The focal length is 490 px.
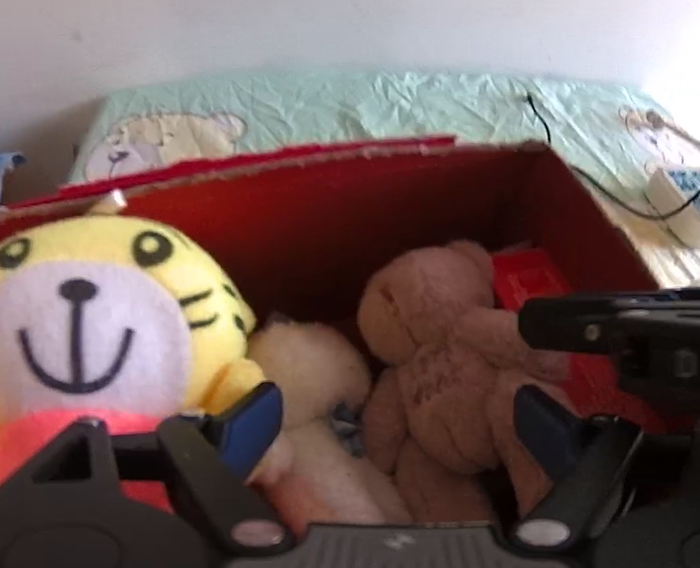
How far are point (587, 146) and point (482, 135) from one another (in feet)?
0.431

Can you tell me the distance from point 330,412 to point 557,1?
0.577 m

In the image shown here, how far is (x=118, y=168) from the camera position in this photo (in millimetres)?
398

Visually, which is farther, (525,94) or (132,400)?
(525,94)

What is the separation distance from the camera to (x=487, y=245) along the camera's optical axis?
0.279m

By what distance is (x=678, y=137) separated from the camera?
54.0cm

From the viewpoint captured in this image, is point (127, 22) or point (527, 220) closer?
point (527, 220)

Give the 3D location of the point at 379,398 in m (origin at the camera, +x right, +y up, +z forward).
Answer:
(0.012, -0.051, 0.212)

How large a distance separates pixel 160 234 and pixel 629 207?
1.423 ft

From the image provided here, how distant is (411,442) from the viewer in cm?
20.1

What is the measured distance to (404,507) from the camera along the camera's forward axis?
186 millimetres

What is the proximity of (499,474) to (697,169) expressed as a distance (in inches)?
17.81

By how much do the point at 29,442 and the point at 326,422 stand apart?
0.121m

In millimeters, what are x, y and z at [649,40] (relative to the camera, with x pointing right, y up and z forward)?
(436, 367, 555)

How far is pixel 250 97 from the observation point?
482 millimetres

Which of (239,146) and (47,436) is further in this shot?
(239,146)

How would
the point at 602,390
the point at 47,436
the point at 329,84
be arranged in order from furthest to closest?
the point at 329,84 > the point at 602,390 > the point at 47,436

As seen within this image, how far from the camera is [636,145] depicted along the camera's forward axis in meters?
0.506

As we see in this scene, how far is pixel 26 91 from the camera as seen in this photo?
0.449 m

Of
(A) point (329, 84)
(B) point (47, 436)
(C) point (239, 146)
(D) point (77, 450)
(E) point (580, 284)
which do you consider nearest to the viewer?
(D) point (77, 450)

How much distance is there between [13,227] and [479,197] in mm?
230

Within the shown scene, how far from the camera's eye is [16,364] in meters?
0.120

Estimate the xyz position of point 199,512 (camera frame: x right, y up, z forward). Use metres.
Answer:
(-0.025, -0.037, 0.070)
